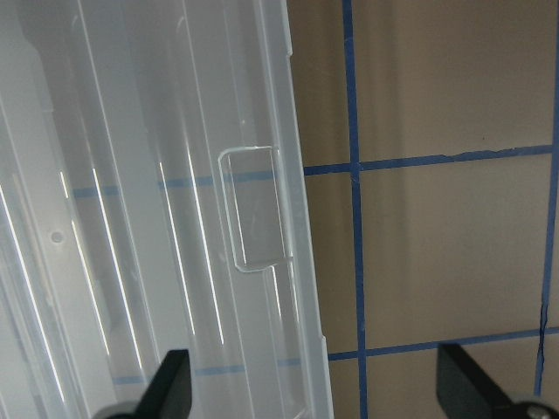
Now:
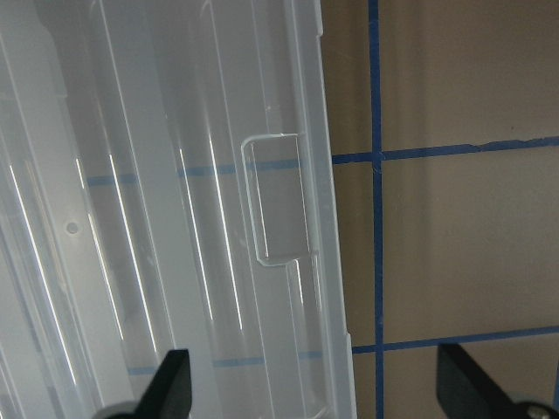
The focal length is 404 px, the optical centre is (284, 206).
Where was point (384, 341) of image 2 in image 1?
[367, 347]
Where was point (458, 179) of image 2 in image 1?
[433, 188]
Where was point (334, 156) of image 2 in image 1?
[311, 167]
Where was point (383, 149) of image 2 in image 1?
[361, 160]
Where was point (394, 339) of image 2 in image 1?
[376, 344]
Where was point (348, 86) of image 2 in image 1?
[324, 100]
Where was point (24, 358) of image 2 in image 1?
[9, 365]
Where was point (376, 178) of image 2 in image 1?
[354, 188]
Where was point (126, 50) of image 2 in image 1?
[109, 66]
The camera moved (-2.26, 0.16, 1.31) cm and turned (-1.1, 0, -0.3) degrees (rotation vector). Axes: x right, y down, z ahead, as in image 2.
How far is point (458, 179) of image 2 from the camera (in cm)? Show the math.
In image 1: (433, 188)
Lens distortion: small
With the camera's turn undone = (433, 188) rotated by (1.1, 0, 0.3) degrees = (433, 181)
Shift in x = 433 - 458 = -25 px
Pixels from centre = 433 - 284 = 149 px
Depth = (focal length * move right - pixels from centre * move ahead) / shift = (404 * (-2.26) - 149 * 1.31) / (-25) = (-913.04 - 195.19) / (-25) = -1108.23 / (-25) = 44.3 cm
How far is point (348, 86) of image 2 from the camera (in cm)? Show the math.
In image 1: (324, 100)
Lens distortion: small
With the camera's turn undone = (324, 100) rotated by (1.1, 0, 0.3) degrees = (325, 92)
Shift in x = 325 - 348 = -23 px
Pixels from centre = 325 - 284 = 41 px
Depth = (focal length * move right - pixels from centre * move ahead) / shift = (404 * (-2.26) - 41 * 1.31) / (-23) = (-913.04 - 53.71) / (-23) = -966.75 / (-23) = 42.0 cm
